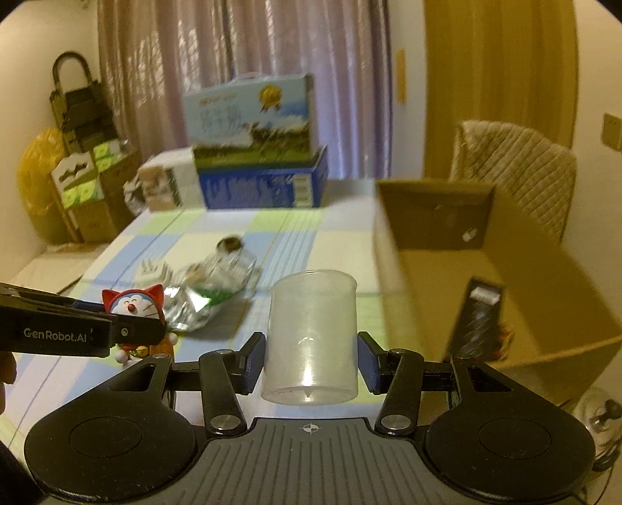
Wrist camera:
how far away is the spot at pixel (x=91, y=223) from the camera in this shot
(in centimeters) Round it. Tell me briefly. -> Roughly 111 cm.
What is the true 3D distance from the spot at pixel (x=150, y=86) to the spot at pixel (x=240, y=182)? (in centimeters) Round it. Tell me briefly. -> Best guess: 149 cm.
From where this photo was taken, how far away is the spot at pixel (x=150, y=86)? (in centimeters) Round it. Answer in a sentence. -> It's 137 cm away.
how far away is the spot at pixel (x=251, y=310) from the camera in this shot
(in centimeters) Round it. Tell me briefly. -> Somewhere near 40 cm.
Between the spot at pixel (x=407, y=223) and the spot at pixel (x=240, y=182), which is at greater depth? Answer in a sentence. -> The farther one is the spot at pixel (x=240, y=182).
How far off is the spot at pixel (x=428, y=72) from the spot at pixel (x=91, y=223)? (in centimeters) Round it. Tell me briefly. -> Straight line: 148 cm.
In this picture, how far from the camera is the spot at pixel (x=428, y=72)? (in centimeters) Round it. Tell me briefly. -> Depth: 56 cm.
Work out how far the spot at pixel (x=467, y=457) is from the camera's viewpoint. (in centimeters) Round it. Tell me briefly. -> 4 cm, roughly.
